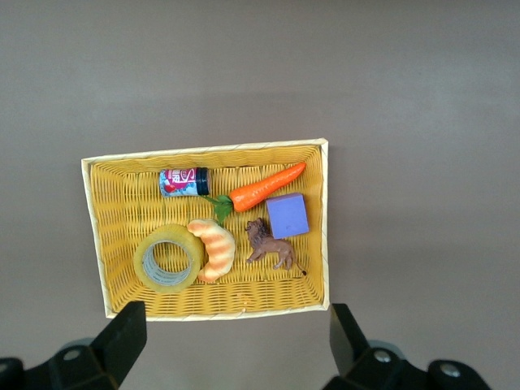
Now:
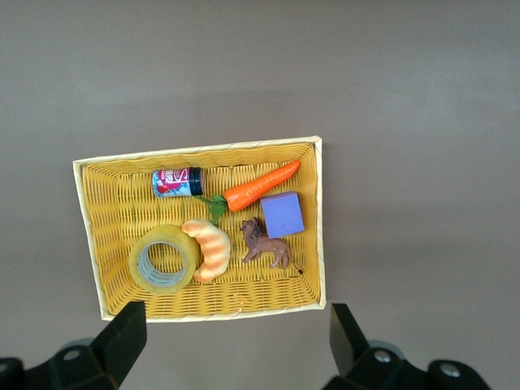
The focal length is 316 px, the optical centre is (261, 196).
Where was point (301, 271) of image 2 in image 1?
[304, 272]
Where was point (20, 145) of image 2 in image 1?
[28, 142]
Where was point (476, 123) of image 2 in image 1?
[480, 128]
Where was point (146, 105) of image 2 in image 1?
[154, 105]
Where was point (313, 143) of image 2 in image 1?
[319, 145]
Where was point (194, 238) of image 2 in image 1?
[199, 238]
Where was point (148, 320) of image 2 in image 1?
[151, 319]
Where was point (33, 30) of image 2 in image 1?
[45, 29]
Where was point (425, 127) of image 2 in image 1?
[429, 132]
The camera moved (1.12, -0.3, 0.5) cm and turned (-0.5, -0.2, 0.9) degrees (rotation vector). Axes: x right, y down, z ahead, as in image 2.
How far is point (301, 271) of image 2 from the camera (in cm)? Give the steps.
Match in image 1: (304, 272)
Lens distortion: small
Corrected for the turn = (304, 272) rotated by (0.5, 0.2, -0.9) degrees = (306, 268)
Parallax in x = 306 − 301 = 5 px, too small to triangulate
Depth by eye ≈ 56.5 cm
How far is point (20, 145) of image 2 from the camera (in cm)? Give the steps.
Match in image 1: (28, 142)
Lens distortion: small
Corrected for the turn = (28, 142) rotated by (0.5, 0.2, -0.9) degrees = (29, 143)
Parallax in x = 29 − 20 = 9 px, too small to triangulate
Depth by eye ≈ 54.1 cm
